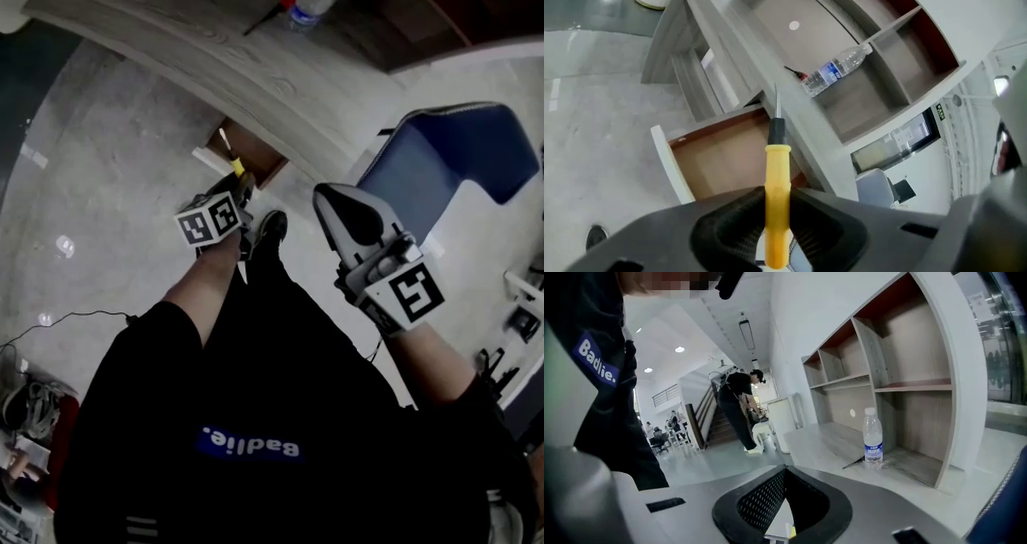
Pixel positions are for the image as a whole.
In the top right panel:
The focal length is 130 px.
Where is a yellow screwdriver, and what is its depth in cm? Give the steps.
Position in the image: (776, 185)
Endpoints: (765, 180), (790, 180)
Size in pixels = 790 - 765 = 25 px
Physical size ≈ 2.0 cm
Distance = focal length · physical size / size in pixels = 130 · 2.0 / 25 = 10.4 cm
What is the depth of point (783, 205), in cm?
9.4
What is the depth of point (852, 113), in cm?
49.2
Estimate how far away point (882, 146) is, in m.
2.430
